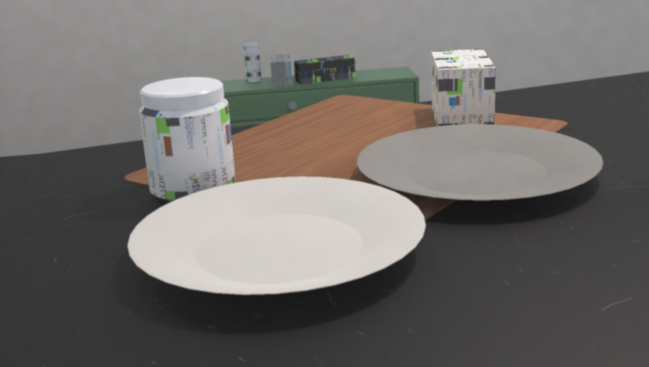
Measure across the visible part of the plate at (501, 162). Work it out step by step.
True span ≈ 23.1 cm
Edges: (357, 162), (602, 162)
Span in pixels = 602 - 357 = 245 px
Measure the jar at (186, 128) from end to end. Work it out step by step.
True span ≈ 11.4 cm
Edges: (179, 78), (195, 192)
Span in pixels = √((195 - 179)² + (192 - 78)²) = 115 px
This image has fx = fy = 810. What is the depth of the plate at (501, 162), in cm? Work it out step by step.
Depth = focal length × true span / span in pixels = 810 × 23.1 / 245 = 76.4 cm
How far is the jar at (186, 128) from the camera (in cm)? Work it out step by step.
Depth = focal length × true span / span in pixels = 810 × 11.4 / 115 = 80.3 cm
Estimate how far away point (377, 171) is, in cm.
77.9
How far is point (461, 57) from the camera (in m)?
0.97
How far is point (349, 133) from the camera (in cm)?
96.0
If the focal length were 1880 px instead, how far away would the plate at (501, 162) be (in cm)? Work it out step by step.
Depth = focal length × true span / span in pixels = 1880 × 23.1 / 245 = 177.3 cm
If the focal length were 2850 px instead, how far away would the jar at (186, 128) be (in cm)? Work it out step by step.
Depth = focal length × true span / span in pixels = 2850 × 11.4 / 115 = 282.5 cm
